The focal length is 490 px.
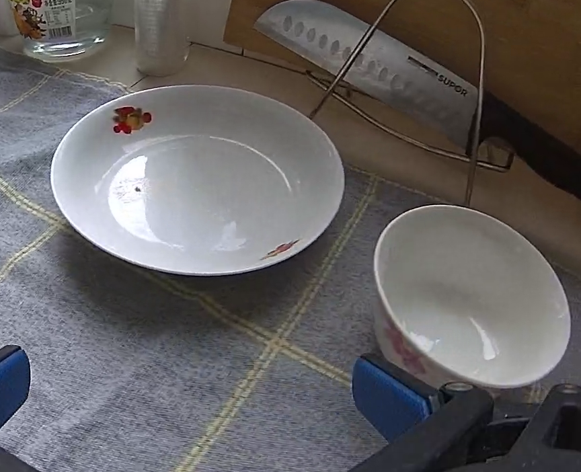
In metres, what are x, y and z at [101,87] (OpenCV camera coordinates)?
(-0.156, -0.127, 0.388)

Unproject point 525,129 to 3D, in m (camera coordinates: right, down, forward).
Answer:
(0.156, -0.068, 0.299)

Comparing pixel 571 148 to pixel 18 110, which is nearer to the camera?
pixel 571 148

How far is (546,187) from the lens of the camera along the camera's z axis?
0.390 m

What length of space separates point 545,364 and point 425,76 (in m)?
0.198

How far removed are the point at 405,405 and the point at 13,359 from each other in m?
0.098

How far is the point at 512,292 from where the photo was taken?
255 millimetres

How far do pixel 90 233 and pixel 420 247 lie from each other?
0.575ft

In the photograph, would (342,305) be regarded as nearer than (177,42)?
Yes

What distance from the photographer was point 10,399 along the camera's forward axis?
0.109 metres

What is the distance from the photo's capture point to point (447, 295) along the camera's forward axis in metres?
0.275

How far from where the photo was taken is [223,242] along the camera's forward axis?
11.28 inches

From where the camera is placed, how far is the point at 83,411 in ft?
0.673

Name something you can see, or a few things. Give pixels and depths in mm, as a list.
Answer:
- matt woven cloth (143,355): 231 mm
- plate (197,180): 320 mm

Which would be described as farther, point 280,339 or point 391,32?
point 391,32

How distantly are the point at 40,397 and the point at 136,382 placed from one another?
47 millimetres

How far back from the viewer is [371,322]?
10.58 inches

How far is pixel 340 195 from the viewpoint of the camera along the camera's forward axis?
0.932 ft
